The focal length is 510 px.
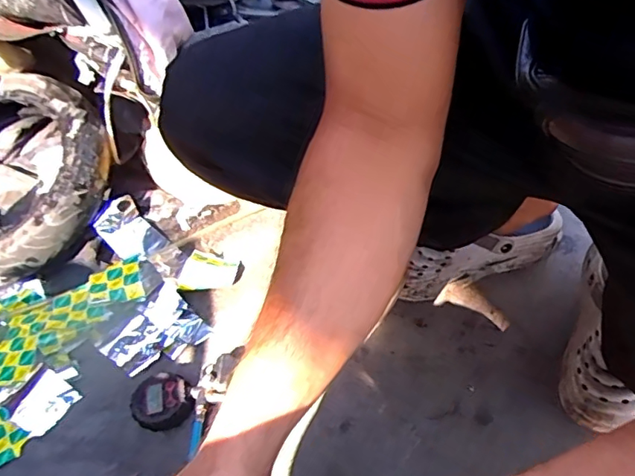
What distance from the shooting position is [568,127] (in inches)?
14.43

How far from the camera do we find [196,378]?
693mm

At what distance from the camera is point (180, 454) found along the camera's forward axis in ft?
2.092

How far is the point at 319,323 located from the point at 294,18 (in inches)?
11.45

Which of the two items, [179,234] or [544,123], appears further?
[179,234]

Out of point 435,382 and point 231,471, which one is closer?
point 231,471

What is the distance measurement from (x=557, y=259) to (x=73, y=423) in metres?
0.714

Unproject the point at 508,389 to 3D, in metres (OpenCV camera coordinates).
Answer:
(0.249, 0.198, 0.626)

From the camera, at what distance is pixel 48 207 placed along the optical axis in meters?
0.797

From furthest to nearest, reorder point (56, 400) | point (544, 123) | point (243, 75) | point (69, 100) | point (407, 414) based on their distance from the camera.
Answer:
point (69, 100) → point (56, 400) → point (407, 414) → point (243, 75) → point (544, 123)

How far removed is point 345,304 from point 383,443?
1.061 ft

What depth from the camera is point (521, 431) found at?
58.7 centimetres

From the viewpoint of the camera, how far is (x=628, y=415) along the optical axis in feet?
1.743

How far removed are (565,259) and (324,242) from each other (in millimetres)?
539

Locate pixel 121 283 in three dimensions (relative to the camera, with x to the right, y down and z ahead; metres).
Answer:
(-0.276, 0.070, 0.774)

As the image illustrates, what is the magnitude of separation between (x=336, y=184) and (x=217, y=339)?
1.460ft

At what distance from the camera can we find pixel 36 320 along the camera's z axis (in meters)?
0.773

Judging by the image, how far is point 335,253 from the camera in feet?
1.174

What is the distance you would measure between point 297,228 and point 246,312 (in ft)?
1.345

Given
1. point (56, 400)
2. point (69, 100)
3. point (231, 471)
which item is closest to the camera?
point (231, 471)

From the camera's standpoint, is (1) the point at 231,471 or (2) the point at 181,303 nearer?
(1) the point at 231,471

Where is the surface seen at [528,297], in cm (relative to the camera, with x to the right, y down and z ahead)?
(30.7, 8.6, 70.9)

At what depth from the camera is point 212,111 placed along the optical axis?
47.5 centimetres
